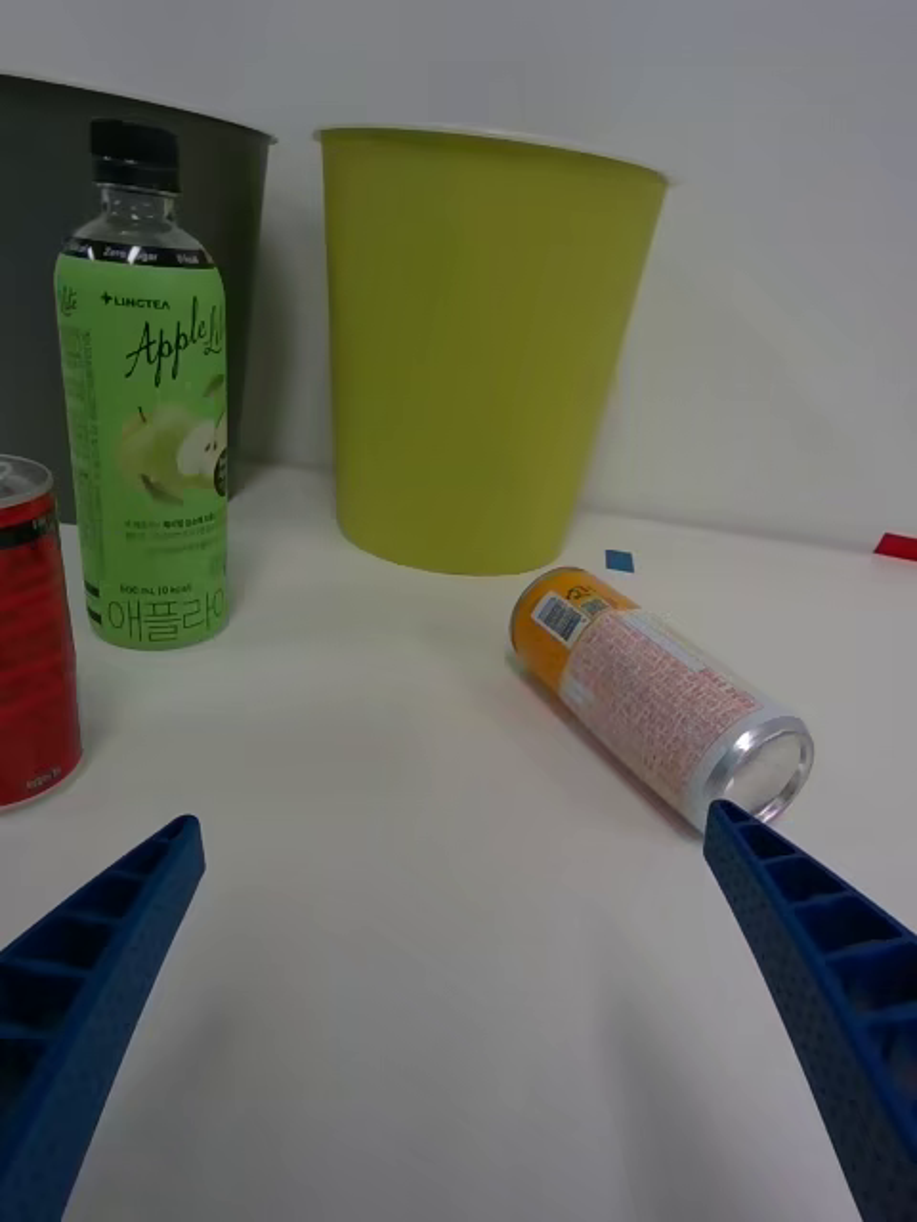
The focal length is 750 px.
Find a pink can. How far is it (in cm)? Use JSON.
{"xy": [660, 692], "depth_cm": 27.4}
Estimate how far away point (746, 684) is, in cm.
27.2
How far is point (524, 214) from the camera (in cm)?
35.7
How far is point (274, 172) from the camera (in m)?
0.512
